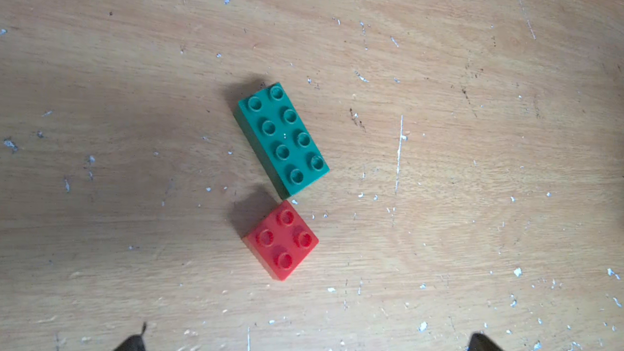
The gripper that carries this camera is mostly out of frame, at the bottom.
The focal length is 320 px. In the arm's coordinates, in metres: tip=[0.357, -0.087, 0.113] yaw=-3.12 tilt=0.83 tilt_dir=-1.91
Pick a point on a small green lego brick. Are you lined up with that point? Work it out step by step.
Small green lego brick: at (267, 117)
Spot straight below the gripper: (232, 309)
Error right in the picture ≈ 0.012 m
Error up in the picture ≈ 0.108 m
Picture right, in the arm's axes = (cos(yaw), sin(yaw)) = (cos(-3.12), sin(-3.12)) = (-1.000, -0.022)
Picture up, in the arm's axes = (-sin(yaw), cos(yaw)) = (0.022, -1.000)
Move = error right · picture right + error up · picture up = 0.012 · (-1.000, -0.022) + 0.108 · (0.022, -1.000) = (-0.010, -0.108) m
Target = tip + move = (0.357, -0.087) + (-0.010, -0.108) = (0.347, -0.195) m
Length of the move = √((-0.010)² + (-0.108)²) = 0.108 m
Lined up (within 0.02 m)? 0.108 ≥ 0.02, so no
